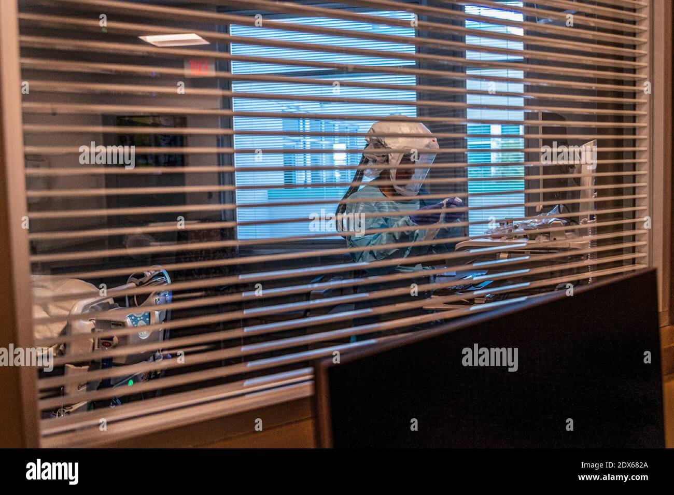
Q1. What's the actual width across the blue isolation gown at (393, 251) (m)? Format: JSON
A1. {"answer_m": 0.57}

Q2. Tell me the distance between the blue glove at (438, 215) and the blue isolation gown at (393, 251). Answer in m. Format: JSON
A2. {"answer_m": 0.28}

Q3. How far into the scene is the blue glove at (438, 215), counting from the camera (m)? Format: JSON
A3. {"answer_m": 4.25}

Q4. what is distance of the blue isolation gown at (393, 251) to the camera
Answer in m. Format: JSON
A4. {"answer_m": 4.14}

